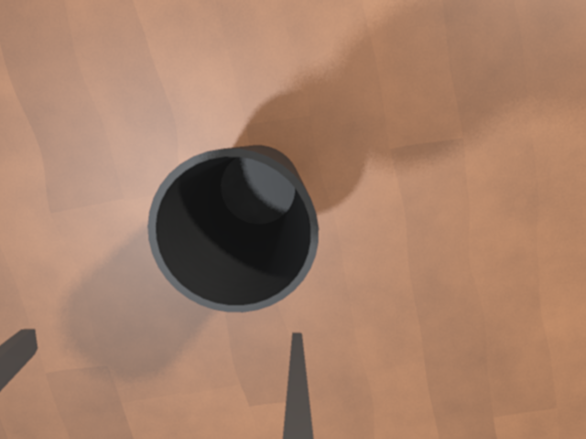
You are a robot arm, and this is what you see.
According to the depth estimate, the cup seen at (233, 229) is 282 millimetres from the camera.
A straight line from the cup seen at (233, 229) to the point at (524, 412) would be 210 millimetres long.
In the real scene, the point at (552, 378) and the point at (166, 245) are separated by 244 millimetres, point to point.
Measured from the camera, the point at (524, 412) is 324 millimetres away.
